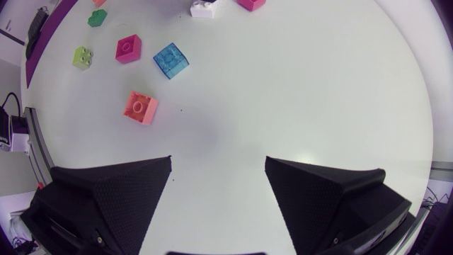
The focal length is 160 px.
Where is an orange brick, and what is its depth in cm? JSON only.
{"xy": [140, 106], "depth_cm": 17.6}
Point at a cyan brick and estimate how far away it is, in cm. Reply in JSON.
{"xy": [170, 59], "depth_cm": 17.3}
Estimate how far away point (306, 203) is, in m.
0.06
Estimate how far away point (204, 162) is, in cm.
17.8
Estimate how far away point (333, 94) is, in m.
0.18
